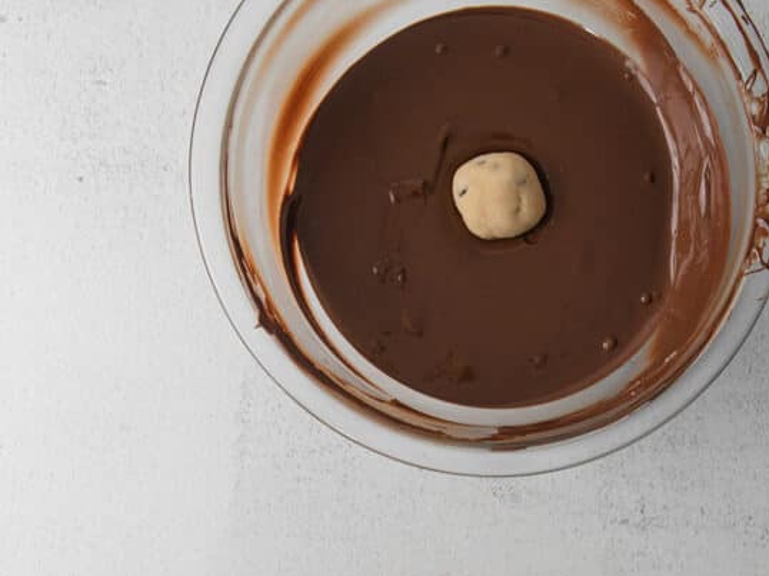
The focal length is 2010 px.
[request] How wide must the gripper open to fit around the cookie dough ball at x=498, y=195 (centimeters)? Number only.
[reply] 3.6
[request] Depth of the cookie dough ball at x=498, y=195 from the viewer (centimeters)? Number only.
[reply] 74.1
